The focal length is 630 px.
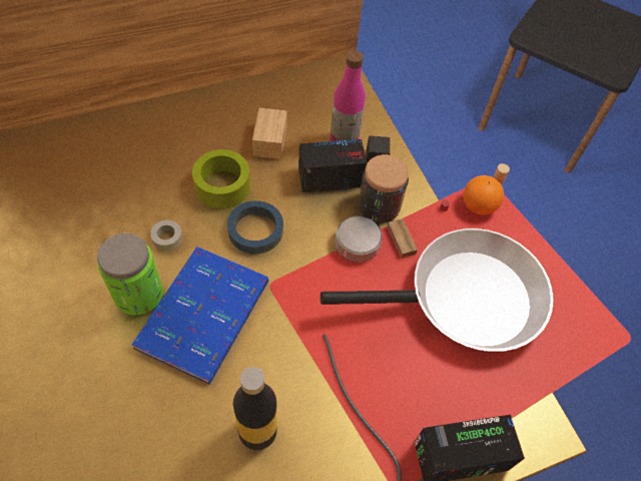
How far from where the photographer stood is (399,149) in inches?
51.60

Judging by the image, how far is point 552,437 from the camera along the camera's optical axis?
100.4cm

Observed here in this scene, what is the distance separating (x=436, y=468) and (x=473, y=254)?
42.9cm

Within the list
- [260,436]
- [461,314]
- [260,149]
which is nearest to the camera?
[260,436]

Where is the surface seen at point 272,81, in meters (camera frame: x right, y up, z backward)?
(-0.105, 0.352, -1.397)

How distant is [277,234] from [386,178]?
0.221m

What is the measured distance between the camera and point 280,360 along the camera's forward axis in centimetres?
104.9

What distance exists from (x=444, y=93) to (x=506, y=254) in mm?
1682

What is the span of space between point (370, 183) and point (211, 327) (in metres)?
0.374

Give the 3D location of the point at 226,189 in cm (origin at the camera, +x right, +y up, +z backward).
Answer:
(-17.4, 9.4, -117.2)

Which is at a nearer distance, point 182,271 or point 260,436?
point 260,436

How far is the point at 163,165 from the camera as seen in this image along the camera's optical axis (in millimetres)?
1254

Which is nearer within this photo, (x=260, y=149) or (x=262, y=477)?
(x=262, y=477)

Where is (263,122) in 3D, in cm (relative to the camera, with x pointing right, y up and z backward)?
(-11.3, 23.6, -126.4)

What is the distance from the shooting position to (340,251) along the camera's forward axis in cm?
115.2

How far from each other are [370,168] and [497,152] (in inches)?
60.91

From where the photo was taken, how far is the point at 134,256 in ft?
3.221

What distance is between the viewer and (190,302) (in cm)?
107.9

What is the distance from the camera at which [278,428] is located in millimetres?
988

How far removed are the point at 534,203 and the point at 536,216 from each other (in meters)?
0.061

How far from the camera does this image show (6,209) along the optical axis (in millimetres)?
1178

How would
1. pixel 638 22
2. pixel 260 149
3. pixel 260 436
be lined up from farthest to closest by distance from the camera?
pixel 638 22
pixel 260 149
pixel 260 436

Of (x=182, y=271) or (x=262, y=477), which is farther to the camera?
(x=182, y=271)
